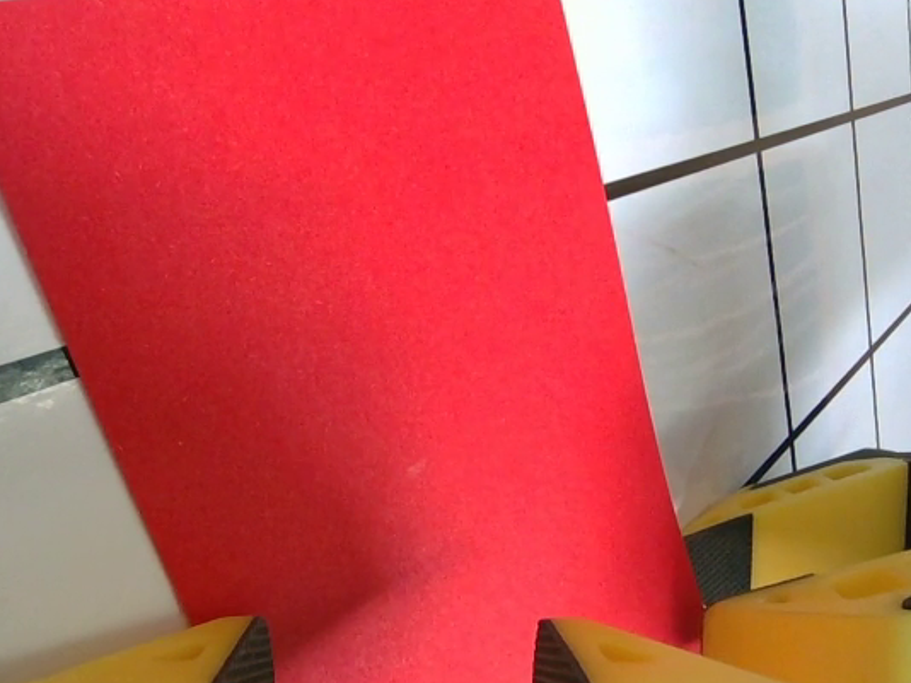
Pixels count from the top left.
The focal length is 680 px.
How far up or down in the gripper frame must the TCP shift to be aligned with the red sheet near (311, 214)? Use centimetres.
up by 5.2
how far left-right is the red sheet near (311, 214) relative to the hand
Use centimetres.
left by 1.4
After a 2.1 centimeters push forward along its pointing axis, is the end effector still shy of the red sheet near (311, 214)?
Yes.
